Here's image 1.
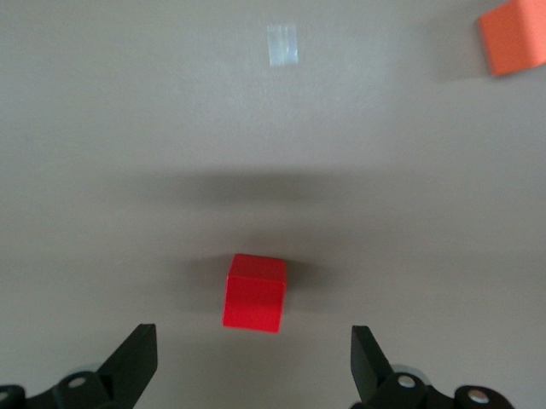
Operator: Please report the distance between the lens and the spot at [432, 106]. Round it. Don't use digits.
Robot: Twenty-eight centimetres.
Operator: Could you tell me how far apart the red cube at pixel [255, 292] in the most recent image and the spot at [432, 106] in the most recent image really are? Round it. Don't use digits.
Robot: Twenty-two centimetres.
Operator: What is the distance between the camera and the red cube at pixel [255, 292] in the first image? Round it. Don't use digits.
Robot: Twenty-eight centimetres.
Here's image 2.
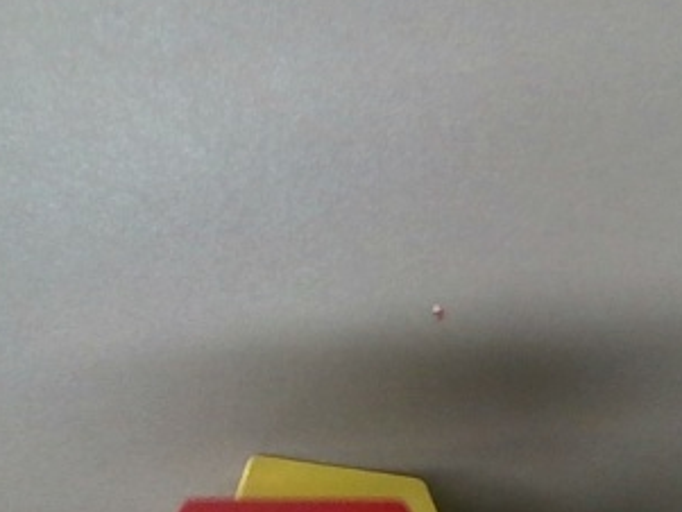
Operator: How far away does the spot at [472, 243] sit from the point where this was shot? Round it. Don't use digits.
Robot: Twenty-three centimetres.
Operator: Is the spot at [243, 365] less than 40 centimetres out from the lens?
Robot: Yes.
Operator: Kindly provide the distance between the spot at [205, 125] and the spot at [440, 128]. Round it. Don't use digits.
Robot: Six centimetres.
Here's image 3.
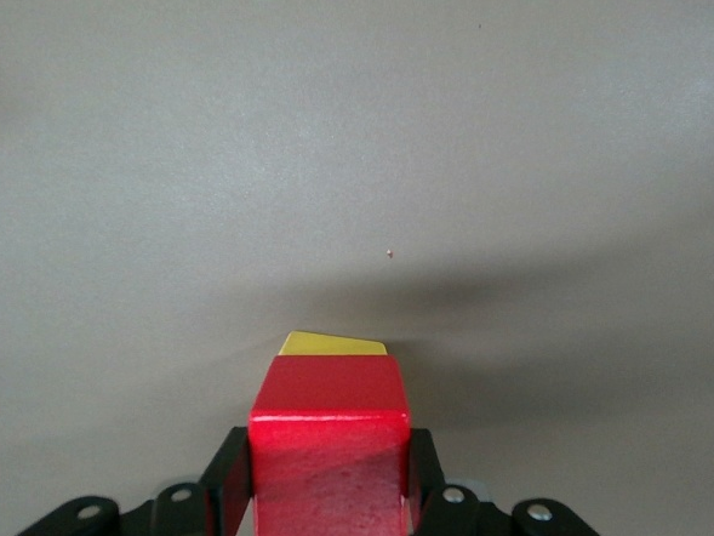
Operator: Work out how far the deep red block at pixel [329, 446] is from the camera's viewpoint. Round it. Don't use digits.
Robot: Fourteen centimetres.
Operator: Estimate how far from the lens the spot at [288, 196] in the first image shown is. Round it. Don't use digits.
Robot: Thirty centimetres.
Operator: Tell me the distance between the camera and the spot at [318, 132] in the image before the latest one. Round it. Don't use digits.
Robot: Twenty-three centimetres.
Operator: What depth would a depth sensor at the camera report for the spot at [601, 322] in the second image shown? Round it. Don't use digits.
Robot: Twenty-three centimetres.
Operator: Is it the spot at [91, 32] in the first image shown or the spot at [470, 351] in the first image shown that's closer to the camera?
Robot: The spot at [91, 32] in the first image shown.
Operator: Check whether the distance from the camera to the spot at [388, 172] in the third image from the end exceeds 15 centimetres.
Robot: Yes.
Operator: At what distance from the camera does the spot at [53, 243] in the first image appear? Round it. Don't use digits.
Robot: Thirty-one centimetres.
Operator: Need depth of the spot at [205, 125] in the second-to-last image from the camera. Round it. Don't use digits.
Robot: Twenty-three centimetres.
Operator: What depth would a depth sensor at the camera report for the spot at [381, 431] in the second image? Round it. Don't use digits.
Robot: Twenty-three centimetres.
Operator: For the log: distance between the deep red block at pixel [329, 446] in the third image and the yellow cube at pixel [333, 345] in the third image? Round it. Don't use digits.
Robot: Nine centimetres.
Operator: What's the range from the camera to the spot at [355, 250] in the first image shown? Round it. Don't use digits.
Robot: Thirty-one centimetres.
